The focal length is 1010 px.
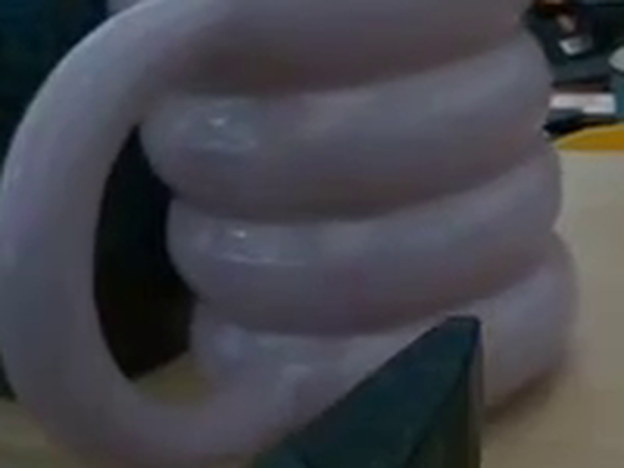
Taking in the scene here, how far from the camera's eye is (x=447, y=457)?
85 millimetres

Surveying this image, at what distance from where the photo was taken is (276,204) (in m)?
0.194

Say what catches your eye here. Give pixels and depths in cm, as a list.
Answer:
- ribbed lilac mug [332,138]: 18.6 cm

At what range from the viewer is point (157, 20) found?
0.562 feet

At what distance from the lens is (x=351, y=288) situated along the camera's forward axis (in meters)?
0.196

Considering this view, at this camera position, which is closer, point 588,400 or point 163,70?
point 163,70

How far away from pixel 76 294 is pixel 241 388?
0.050m

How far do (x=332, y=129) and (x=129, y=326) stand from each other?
81mm

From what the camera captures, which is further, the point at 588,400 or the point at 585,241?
the point at 585,241

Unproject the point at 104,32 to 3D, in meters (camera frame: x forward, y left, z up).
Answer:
(0.168, 0.031, 0.031)

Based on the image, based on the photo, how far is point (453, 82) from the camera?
187mm

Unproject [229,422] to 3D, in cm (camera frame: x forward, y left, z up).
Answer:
(19.4, 1.4, -3.4)

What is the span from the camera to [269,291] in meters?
0.201

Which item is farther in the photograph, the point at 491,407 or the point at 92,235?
the point at 491,407

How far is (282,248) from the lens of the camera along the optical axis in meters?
0.198

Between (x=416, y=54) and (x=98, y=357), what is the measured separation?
0.241 ft

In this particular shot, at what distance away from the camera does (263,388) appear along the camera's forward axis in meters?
0.204

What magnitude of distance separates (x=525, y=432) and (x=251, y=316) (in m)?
0.061
